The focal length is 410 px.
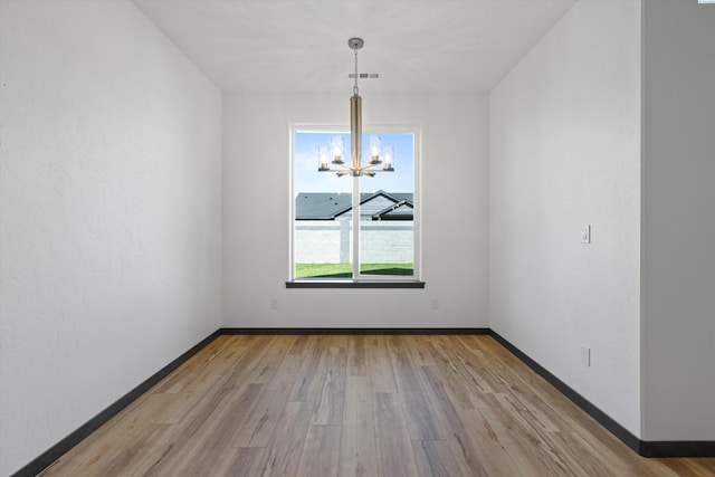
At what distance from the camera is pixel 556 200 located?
2.97 metres

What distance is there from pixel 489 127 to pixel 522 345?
2340mm

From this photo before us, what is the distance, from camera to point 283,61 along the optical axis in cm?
365

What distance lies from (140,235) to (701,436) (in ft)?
11.5

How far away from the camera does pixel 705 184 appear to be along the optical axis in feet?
6.60

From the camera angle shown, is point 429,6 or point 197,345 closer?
point 429,6

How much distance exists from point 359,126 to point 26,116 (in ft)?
6.18

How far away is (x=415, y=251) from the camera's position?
466cm

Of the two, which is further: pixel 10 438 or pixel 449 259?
pixel 449 259

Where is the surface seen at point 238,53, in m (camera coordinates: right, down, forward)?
(-1.02, -1.59, 3.47)

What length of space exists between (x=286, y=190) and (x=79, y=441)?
114 inches

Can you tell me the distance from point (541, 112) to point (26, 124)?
332 centimetres

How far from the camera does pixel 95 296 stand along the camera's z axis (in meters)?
2.34

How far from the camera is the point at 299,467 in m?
1.94

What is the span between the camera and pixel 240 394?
9.22 feet

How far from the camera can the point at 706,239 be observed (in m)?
2.02

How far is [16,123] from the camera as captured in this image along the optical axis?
1.80 metres

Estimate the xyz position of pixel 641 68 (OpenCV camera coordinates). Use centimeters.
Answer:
(143, -86, 204)

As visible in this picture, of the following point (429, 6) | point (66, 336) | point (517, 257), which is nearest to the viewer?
point (66, 336)

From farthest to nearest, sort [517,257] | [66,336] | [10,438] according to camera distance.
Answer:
[517,257] → [66,336] → [10,438]

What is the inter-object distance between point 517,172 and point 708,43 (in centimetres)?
177

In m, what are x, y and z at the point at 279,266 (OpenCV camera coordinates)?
(-0.86, 0.31, 4.46)
